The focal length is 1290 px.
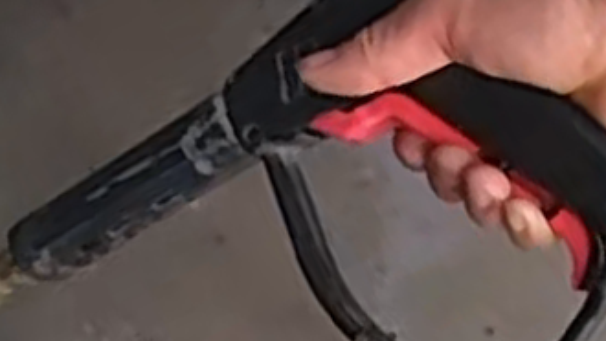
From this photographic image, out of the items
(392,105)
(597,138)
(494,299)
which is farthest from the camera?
(494,299)

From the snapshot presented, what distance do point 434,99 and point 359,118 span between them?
36 millimetres

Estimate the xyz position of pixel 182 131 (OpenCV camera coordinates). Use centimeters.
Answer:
(-5.0, -1.6, 53.8)

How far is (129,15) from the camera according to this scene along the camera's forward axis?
36.96 inches

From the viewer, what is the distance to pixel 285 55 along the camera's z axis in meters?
0.520

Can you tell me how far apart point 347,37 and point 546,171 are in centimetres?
8.9

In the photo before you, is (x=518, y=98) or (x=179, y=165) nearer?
(x=518, y=98)

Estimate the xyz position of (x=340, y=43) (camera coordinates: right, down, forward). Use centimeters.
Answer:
(1.4, -4.7, 48.0)

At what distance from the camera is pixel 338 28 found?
50.1 centimetres

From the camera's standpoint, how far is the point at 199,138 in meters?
0.531

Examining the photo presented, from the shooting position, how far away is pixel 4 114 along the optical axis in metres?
0.934

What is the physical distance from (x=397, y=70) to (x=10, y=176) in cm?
52.0

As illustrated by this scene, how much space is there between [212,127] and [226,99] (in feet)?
0.046

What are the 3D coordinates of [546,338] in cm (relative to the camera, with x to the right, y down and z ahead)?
(16.4, 11.3, 86.2)

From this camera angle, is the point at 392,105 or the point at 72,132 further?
the point at 72,132

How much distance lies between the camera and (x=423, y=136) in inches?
18.81

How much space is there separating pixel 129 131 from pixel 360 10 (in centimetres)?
45.8

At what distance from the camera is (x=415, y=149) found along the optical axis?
481 mm

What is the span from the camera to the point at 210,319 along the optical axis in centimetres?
84.3

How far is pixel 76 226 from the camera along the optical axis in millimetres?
562

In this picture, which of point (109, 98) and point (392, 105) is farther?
point (109, 98)

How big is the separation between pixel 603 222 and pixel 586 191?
13 millimetres

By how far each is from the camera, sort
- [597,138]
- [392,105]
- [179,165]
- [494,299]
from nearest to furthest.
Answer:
1. [597,138]
2. [392,105]
3. [179,165]
4. [494,299]
